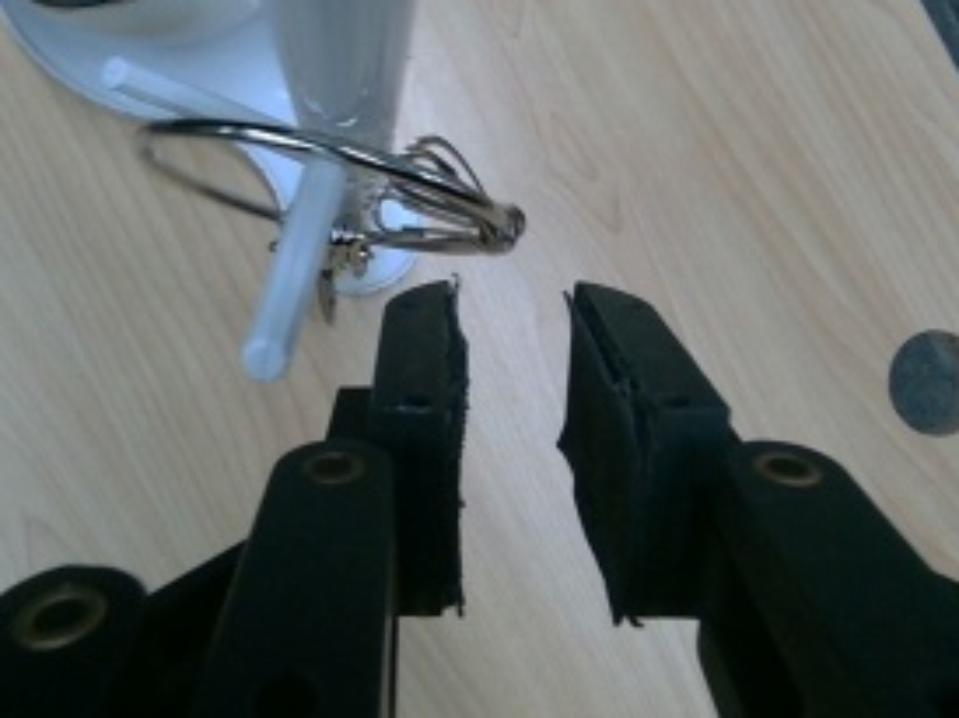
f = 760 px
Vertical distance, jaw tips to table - 8.6 in.
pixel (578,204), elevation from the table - 0.0 in.
